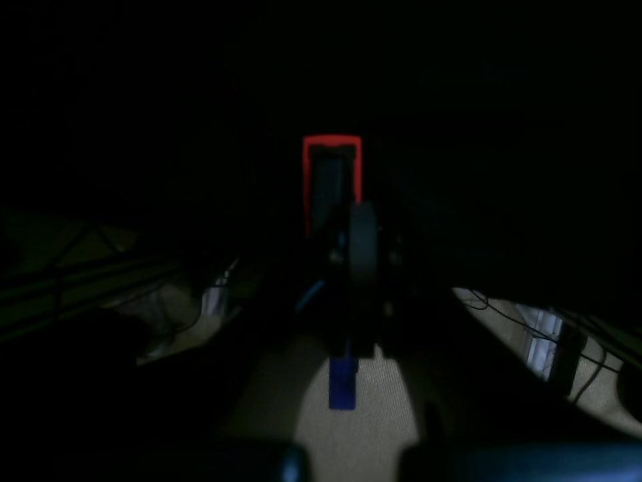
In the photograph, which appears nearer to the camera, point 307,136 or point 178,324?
point 307,136

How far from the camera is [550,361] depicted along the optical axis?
0.82 meters

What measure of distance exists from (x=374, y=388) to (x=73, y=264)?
773 mm

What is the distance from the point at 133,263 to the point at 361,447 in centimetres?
79.4

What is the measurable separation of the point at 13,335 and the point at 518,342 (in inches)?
36.68

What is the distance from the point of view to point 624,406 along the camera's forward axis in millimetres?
842

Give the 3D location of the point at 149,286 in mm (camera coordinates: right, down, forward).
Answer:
(-292, 77, 659)

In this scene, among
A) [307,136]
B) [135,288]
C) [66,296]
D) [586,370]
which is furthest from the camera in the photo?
[586,370]

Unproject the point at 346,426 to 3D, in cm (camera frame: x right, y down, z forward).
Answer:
(7.4, 52.3, 102.1)

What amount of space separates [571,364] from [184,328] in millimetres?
958

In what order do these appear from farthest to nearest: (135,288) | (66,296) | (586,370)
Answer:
1. (586,370)
2. (135,288)
3. (66,296)

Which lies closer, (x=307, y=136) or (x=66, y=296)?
(x=307, y=136)

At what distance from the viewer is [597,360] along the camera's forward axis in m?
0.85

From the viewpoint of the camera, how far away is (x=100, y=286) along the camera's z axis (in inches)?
21.35

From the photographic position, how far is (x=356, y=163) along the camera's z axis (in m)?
0.17

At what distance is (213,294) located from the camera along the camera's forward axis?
93.7cm

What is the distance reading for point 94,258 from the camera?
557 millimetres

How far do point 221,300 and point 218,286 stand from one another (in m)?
0.03

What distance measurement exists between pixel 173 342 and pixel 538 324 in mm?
909

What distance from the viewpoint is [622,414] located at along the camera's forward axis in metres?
0.84

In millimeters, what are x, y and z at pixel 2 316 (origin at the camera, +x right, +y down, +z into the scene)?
(-324, 77, 403)

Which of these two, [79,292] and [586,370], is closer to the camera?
[79,292]

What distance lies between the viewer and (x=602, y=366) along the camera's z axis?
2.771 feet
